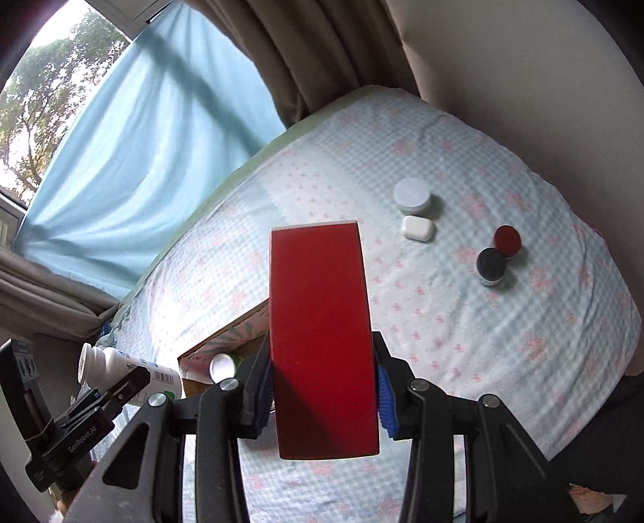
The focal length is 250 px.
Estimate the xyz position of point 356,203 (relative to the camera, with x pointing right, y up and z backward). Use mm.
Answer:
(70, 151, -502)

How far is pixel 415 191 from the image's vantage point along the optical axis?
1.359 feet

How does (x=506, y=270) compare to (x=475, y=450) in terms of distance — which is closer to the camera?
(x=475, y=450)

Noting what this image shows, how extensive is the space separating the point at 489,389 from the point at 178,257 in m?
0.88

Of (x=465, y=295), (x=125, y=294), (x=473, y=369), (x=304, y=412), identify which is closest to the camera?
(x=304, y=412)

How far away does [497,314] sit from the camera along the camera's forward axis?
1.078ft

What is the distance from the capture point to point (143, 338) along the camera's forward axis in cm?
69.1

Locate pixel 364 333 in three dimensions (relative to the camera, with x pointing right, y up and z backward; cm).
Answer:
(1.6, -2.3, -9.3)

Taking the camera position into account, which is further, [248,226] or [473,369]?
[248,226]

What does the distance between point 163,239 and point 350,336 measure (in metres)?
1.19

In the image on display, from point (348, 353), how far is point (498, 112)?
771 mm

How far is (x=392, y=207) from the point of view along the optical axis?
46.5cm

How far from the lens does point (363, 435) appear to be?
8.3cm

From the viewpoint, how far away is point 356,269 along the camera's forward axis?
0.10 m

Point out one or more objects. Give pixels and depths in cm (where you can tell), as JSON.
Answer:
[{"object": "bottle", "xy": [120, 370]}, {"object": "red-capped pot", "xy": [506, 240], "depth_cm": 32.1}, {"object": "blue curtain", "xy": [140, 161], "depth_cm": 66.6}, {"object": "black-capped pot", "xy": [491, 264], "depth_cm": 32.1}, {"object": "red box", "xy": [322, 342], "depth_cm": 9.3}, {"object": "grey-lidded jar", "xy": [411, 196], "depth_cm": 41.4}]

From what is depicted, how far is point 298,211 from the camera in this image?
0.56m

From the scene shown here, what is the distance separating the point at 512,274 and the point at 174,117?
41.71 inches

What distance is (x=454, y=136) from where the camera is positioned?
45.4 centimetres
